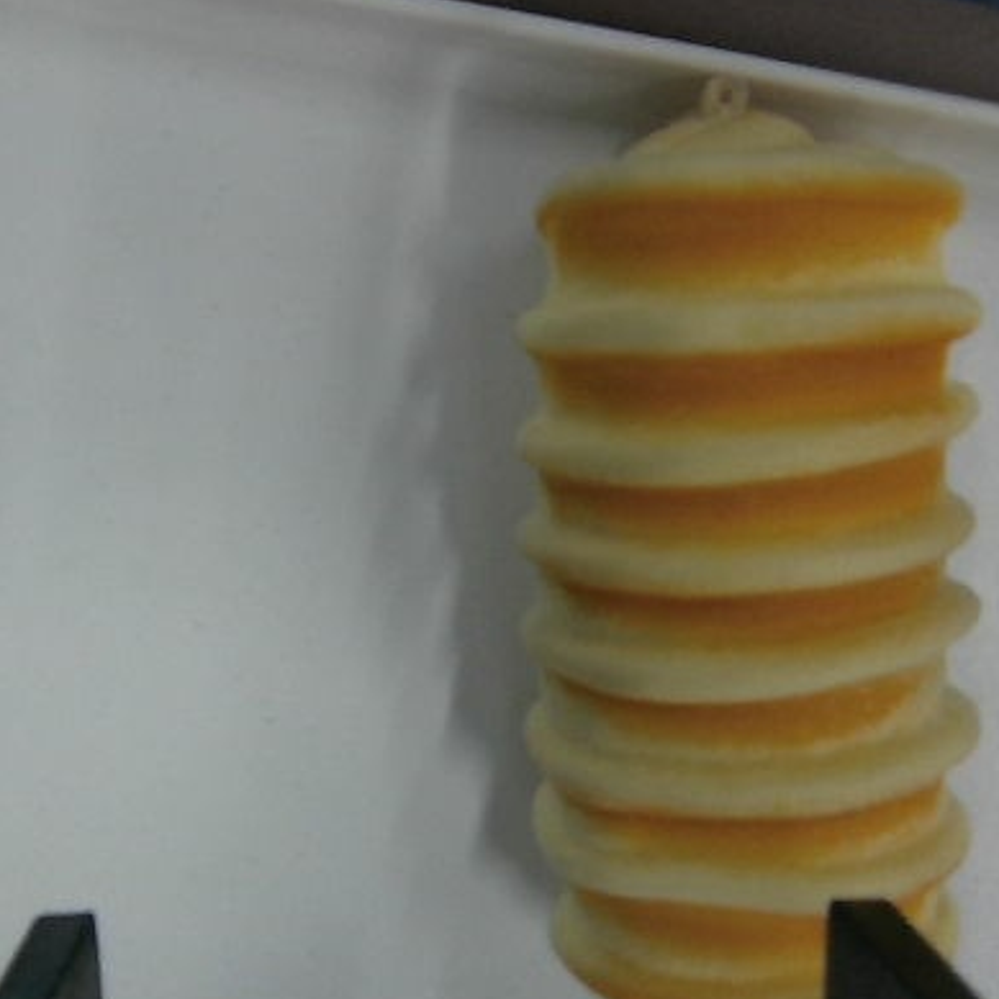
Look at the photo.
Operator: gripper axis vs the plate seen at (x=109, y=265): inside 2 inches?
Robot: No.
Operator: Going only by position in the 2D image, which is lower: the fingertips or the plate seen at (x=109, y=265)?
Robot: The fingertips.
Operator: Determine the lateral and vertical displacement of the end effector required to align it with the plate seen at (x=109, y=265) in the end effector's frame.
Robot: Left 2.1 inches; up 3.6 inches.
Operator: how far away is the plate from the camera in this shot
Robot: 7.7 inches.
